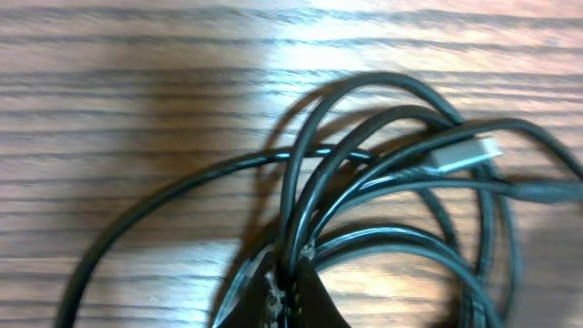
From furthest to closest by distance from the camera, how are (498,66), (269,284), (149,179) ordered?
1. (498,66)
2. (149,179)
3. (269,284)

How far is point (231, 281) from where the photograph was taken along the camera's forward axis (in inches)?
4.30

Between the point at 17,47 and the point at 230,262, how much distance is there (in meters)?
0.091

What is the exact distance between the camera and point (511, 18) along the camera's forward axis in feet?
0.372

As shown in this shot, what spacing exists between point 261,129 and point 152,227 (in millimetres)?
49

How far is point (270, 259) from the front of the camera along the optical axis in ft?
0.285

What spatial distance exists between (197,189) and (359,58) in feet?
0.235

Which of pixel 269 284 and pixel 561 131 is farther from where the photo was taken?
pixel 561 131

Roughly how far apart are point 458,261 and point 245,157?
0.101 m

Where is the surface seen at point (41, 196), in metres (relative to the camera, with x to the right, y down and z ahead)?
(-0.077, 0.010, 0.090)

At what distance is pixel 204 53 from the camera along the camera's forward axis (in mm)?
92

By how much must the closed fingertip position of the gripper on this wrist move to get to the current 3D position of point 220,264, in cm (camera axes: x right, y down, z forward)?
(-2.5, 0.3, 1.2)

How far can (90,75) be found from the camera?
86 millimetres

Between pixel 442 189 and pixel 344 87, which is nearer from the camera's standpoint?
pixel 344 87

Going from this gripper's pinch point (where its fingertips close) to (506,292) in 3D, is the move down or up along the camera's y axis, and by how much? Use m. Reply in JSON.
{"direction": "down", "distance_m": 0.028}

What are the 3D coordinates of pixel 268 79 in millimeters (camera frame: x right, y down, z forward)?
(-8, -28, 98)

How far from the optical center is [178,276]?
0.343ft

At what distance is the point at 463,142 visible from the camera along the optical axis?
11.1 cm

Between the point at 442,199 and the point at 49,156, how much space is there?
0.462ft

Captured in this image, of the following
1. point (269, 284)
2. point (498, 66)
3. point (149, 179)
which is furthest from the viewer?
point (498, 66)

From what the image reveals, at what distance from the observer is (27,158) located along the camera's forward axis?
3.43 inches

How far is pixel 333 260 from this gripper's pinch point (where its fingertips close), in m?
0.024

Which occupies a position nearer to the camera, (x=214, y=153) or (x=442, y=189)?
(x=214, y=153)

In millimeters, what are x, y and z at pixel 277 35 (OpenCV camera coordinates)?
(-5, -42, 96)

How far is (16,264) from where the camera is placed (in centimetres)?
9.2

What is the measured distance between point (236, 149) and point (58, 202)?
5.7cm

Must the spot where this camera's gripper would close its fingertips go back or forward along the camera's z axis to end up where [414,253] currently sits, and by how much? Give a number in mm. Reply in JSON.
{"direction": "forward", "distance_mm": 24}
